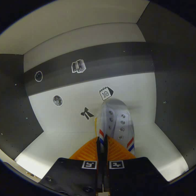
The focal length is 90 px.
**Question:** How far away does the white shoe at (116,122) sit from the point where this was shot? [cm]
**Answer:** It's roughly 16.2 centimetres from the lens.

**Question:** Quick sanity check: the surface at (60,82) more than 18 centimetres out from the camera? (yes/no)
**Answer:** yes

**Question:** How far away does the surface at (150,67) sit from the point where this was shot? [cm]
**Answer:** 21.5 centimetres.

